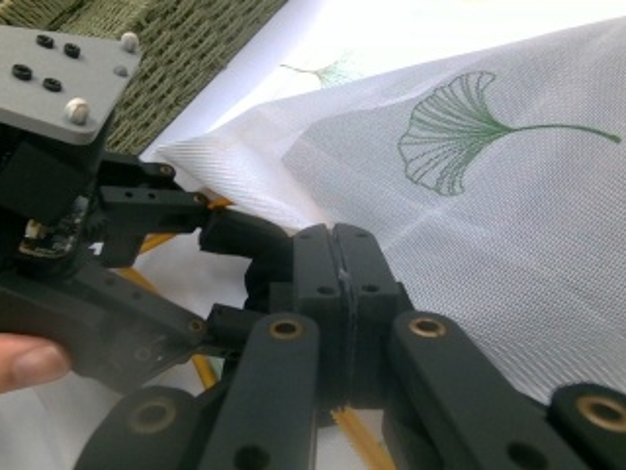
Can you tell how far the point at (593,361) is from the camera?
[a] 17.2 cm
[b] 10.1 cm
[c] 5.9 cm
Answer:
a
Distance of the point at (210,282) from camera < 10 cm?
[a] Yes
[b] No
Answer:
b
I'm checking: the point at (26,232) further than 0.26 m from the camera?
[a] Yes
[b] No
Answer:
b
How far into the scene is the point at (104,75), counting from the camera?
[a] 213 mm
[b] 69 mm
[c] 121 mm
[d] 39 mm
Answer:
c
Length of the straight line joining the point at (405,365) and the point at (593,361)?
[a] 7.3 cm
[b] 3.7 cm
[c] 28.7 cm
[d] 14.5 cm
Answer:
d
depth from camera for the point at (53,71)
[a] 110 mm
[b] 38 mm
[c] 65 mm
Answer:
a
